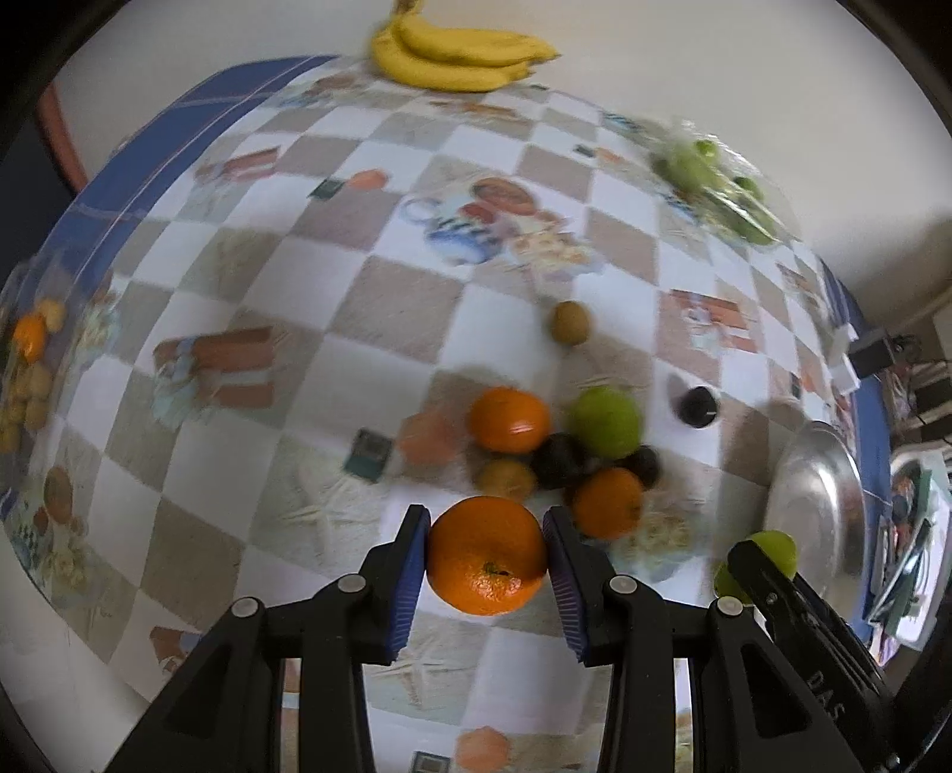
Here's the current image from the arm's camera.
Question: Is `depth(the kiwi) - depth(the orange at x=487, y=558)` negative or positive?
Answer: positive

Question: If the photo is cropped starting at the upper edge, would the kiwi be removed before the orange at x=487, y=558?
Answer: yes

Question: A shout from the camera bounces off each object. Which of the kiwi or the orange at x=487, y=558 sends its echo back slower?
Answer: the kiwi

